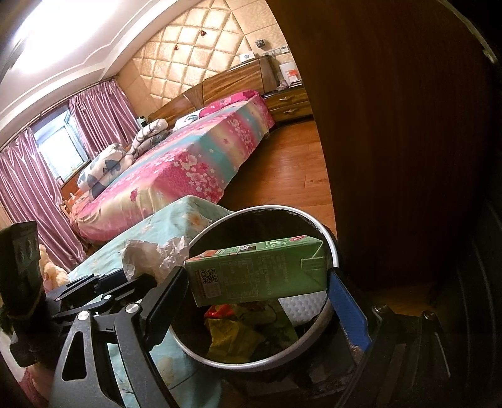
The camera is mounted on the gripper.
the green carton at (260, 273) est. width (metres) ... 0.034
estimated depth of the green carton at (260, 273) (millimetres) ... 105
